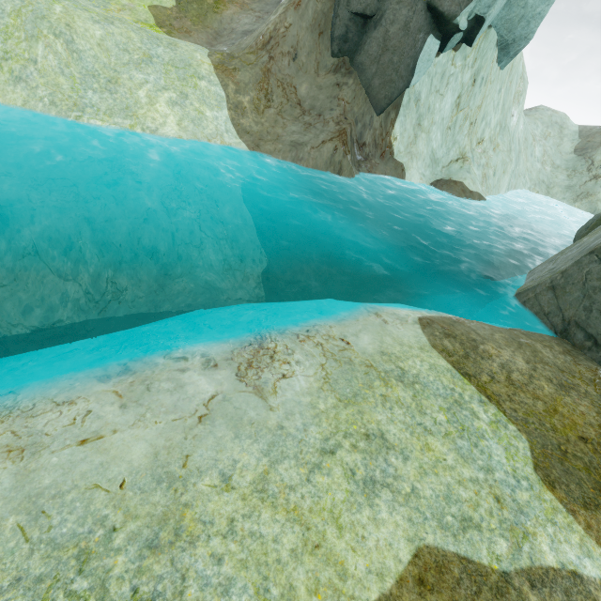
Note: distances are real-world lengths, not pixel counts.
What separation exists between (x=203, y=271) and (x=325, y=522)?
1181 cm

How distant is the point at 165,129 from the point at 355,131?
417 inches

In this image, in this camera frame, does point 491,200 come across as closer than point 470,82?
No

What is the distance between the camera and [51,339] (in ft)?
39.5

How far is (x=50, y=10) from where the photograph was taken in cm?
1299

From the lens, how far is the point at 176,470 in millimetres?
3727

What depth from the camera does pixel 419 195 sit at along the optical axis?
20141 millimetres

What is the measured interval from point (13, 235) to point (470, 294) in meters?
19.7

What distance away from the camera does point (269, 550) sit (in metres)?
3.38

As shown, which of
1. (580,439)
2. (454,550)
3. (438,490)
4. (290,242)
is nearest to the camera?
(454,550)

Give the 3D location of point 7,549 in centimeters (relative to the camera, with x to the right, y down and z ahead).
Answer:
(-279, 238, 286)

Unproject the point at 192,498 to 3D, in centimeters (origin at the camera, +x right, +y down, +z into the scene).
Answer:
(-129, 234, 356)

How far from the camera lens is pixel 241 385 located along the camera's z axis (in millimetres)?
4969

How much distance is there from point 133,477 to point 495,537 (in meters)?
4.82

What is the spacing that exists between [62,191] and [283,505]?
14.1 m

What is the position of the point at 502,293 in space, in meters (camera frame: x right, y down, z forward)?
(9.09, -0.32, 13.49)

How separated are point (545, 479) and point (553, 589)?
1.63 meters

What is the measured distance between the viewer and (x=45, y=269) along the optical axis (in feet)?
38.7

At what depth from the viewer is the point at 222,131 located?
51.8 ft

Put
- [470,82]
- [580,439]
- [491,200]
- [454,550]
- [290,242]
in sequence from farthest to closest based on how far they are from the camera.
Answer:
[491,200]
[470,82]
[290,242]
[580,439]
[454,550]

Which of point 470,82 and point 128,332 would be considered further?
point 470,82

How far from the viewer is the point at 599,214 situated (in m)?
14.5

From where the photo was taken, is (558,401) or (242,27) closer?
(558,401)
